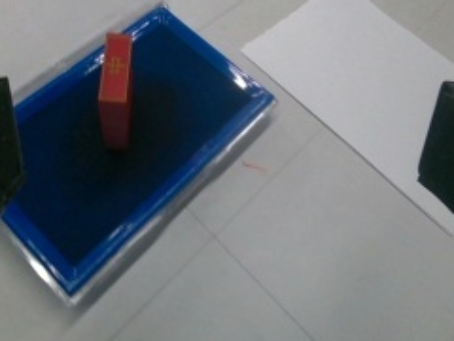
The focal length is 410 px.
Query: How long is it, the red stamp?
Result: 0.050 m
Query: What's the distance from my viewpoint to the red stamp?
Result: 0.152 m
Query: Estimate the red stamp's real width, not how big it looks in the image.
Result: 0.012 m
